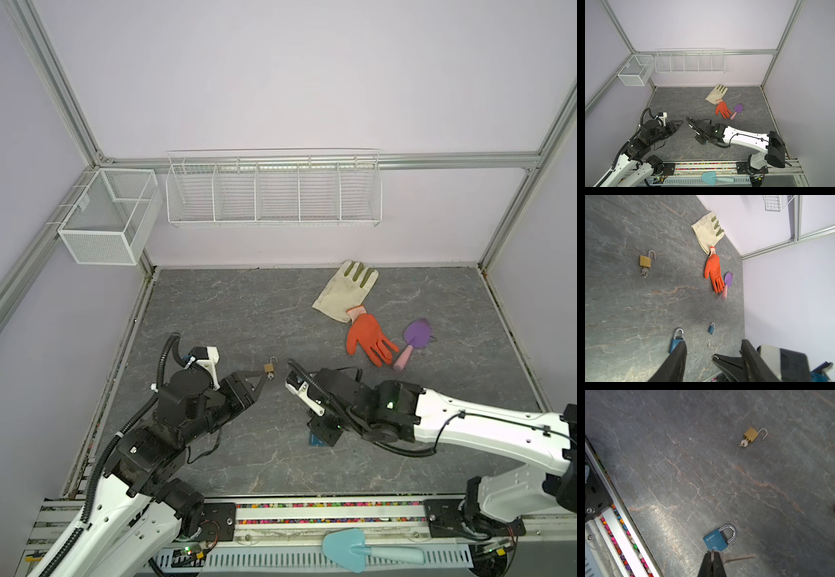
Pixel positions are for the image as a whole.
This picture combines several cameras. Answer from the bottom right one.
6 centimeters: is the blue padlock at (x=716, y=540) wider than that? no
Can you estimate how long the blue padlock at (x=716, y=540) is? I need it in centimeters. around 6.4 centimeters
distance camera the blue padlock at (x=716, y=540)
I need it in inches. around 9.0 inches
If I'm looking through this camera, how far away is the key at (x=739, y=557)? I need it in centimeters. around 23.7 centimeters
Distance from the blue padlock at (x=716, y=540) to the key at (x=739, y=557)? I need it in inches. around 2.3 inches
